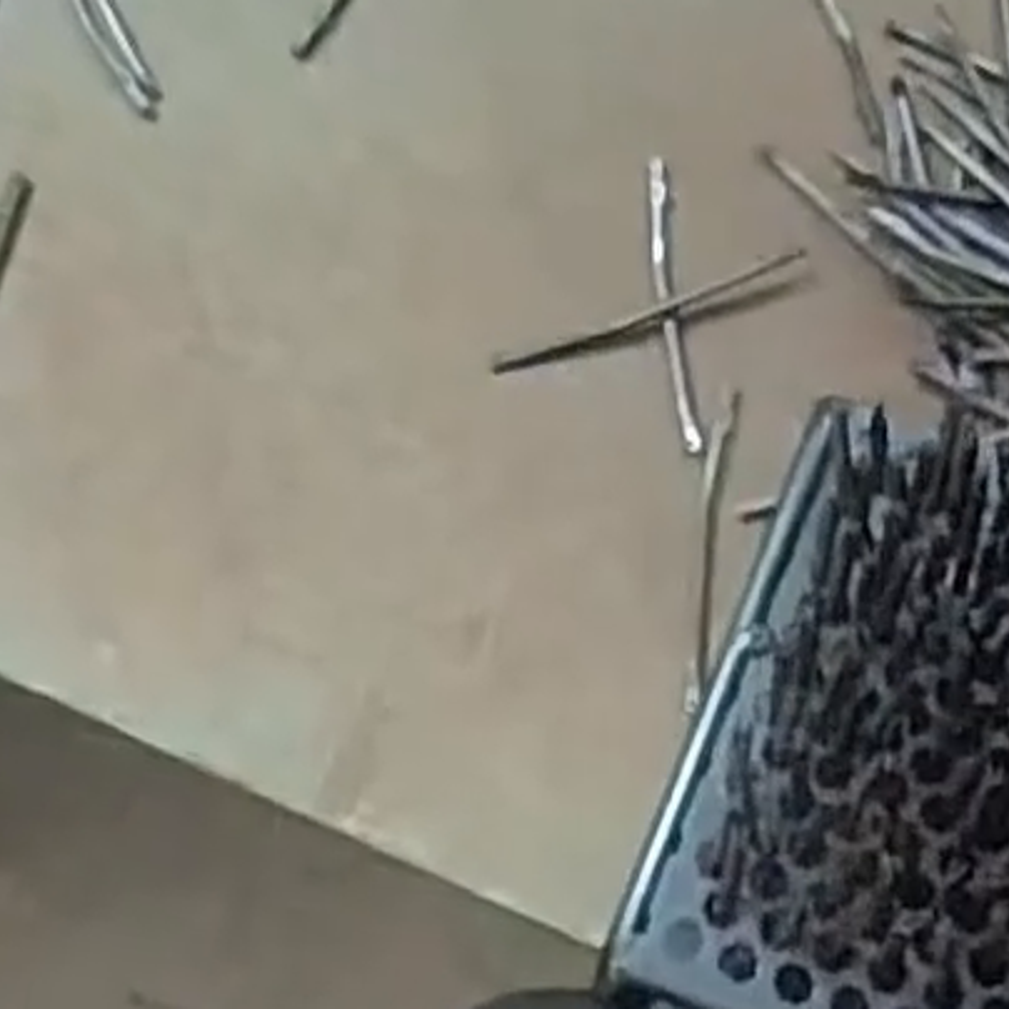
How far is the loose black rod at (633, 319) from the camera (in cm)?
49.1
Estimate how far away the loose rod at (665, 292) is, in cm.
49.4
